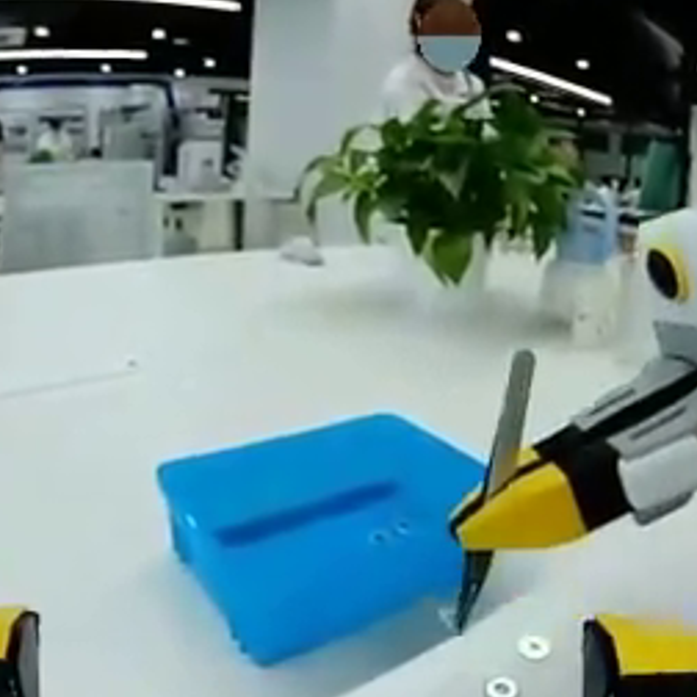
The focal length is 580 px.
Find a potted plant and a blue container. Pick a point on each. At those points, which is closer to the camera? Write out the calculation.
Potted plant: at (466, 178), depth ≈ 71.5 cm
Blue container: at (313, 532), depth ≈ 33.9 cm
Compare the depths: 33.9 < 71.5
Closer to the camera: blue container
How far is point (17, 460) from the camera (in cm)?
39.6
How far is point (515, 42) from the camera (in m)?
4.237
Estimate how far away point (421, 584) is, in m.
0.278
